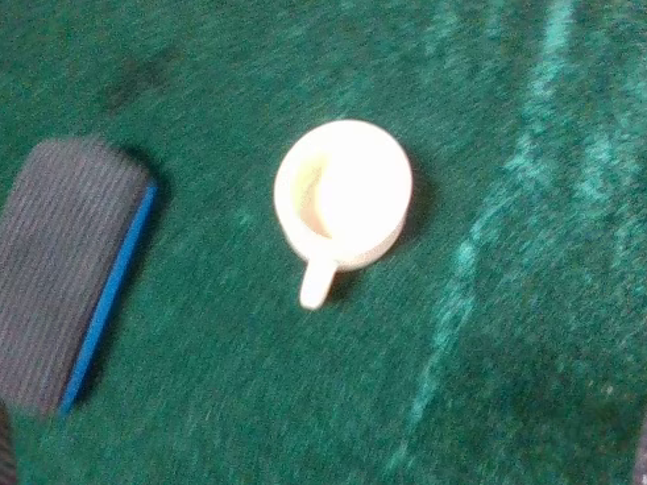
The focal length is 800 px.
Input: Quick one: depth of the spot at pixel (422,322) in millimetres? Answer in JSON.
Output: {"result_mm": 352}
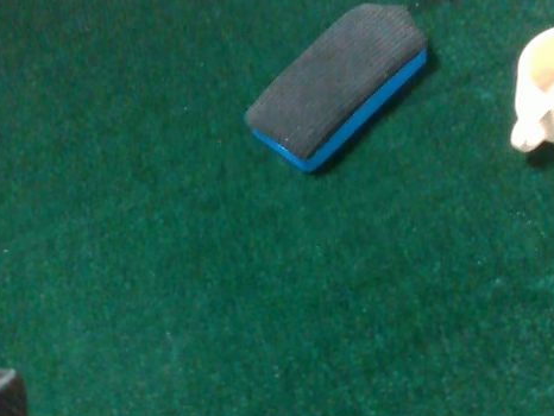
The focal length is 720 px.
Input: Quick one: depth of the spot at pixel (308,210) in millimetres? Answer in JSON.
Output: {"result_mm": 417}
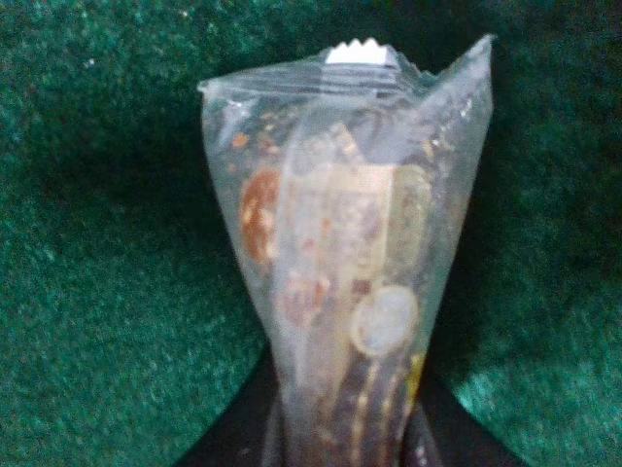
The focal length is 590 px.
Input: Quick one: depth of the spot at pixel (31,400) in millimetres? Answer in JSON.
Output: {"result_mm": 142}
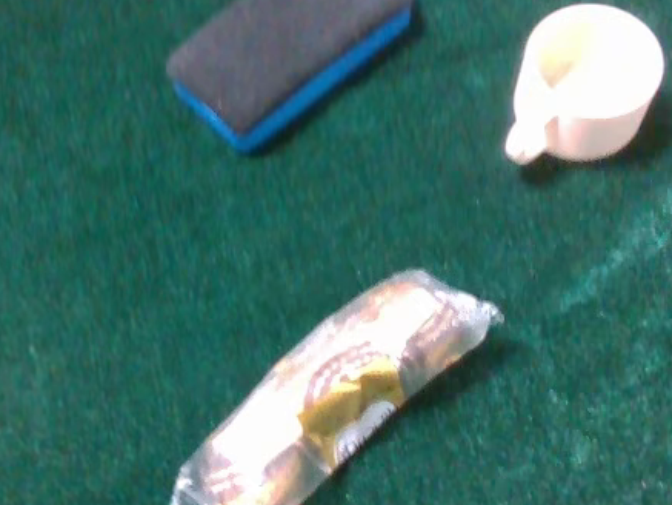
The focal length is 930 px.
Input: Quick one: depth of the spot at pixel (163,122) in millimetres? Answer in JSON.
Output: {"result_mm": 426}
